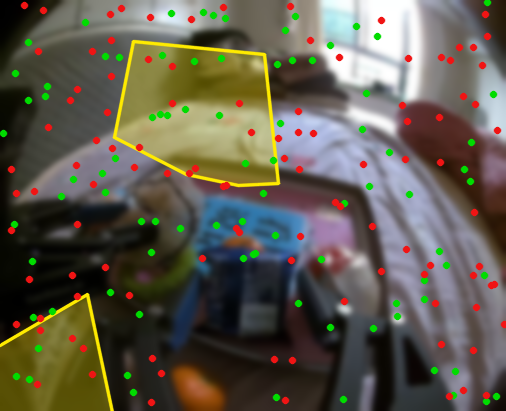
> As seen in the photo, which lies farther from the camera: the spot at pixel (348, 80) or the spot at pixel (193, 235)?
spot at pixel (348, 80)
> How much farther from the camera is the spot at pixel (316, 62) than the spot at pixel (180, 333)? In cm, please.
70.1
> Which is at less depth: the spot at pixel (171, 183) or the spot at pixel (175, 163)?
spot at pixel (171, 183)
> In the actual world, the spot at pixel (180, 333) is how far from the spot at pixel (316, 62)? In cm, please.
124.3
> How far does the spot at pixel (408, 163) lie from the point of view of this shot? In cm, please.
36.6
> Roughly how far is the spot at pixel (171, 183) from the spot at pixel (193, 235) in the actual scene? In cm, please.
4.6
